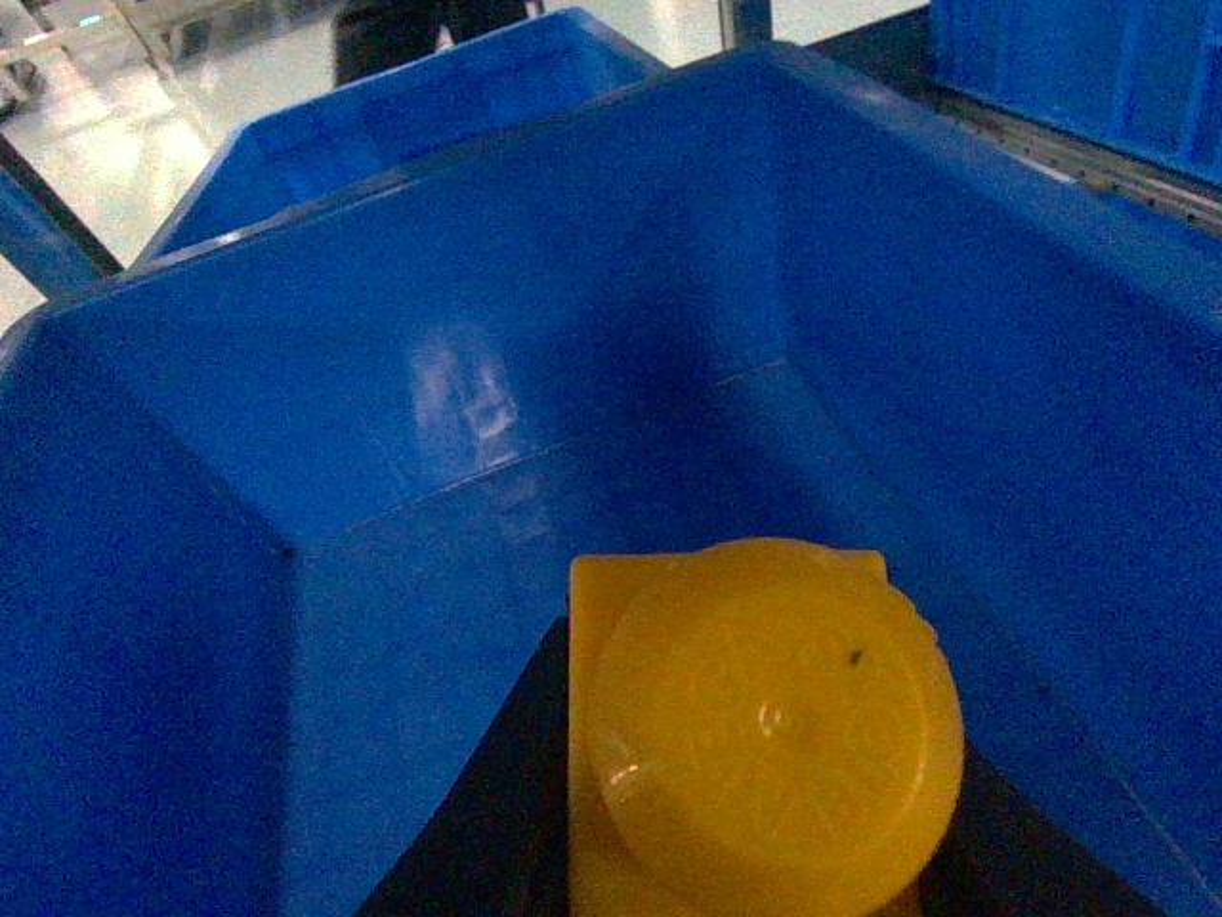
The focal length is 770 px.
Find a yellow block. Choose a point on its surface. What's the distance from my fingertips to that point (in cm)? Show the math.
Where the fingertips would meet: pixel (695, 650), depth ≈ 10.0 cm
Yellow block: pixel (766, 725), depth ≈ 6.4 cm
Forward = object depth - fingertip depth = 6.4 - 10.0 = -3.6 cm
Right of the fingertips ≈ 0.3 cm
Down from the fingertips ≈ -0.2 cm
Distance = sqrt(forward^2 + right^2 + down^2) = sqrt((-3.6)^2 + 0.3^2 + (-0.2)^2) = 3.6 cm
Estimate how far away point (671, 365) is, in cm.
41.6
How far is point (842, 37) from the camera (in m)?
0.75
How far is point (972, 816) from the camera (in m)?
0.07
